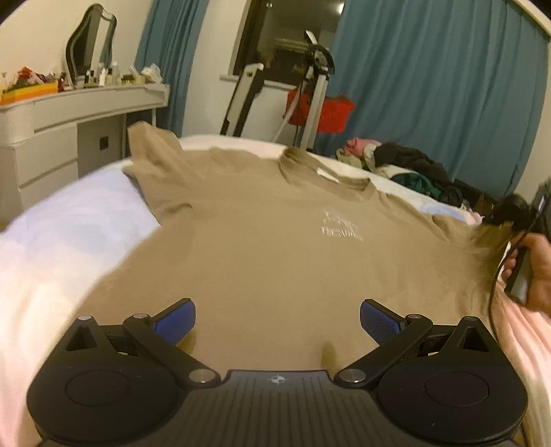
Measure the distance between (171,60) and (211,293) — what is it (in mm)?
1777

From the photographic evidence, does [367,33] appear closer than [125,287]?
No

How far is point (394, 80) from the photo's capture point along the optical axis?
4.125ft

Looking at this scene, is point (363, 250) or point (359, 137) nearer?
point (363, 250)

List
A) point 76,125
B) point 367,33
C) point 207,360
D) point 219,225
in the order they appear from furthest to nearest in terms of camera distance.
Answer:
1. point 367,33
2. point 76,125
3. point 219,225
4. point 207,360

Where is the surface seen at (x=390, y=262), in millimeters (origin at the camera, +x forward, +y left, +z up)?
(311, -146, -32)

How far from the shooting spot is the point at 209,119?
160.9 cm

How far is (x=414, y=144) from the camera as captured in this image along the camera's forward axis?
4.671 feet

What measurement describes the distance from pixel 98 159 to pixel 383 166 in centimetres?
176.3

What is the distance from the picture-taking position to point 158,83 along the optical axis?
131.0 centimetres

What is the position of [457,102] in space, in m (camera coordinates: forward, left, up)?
(1.197, -1.181, 0.886)

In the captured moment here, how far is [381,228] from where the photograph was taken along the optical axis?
0.386m

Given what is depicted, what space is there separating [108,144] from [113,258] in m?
1.709

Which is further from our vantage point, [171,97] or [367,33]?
[171,97]

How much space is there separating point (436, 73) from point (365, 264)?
5.384 ft

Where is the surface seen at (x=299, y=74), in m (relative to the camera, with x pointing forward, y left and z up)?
(1.472, -0.144, 1.103)

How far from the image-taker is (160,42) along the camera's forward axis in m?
1.223

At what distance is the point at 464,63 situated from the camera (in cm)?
103.7

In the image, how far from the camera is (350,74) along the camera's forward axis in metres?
1.277

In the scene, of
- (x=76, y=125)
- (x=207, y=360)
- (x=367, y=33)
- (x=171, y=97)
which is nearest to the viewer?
(x=207, y=360)

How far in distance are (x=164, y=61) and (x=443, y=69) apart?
1835mm

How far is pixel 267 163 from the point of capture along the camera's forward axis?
1.570ft

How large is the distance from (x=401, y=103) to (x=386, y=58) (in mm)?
308
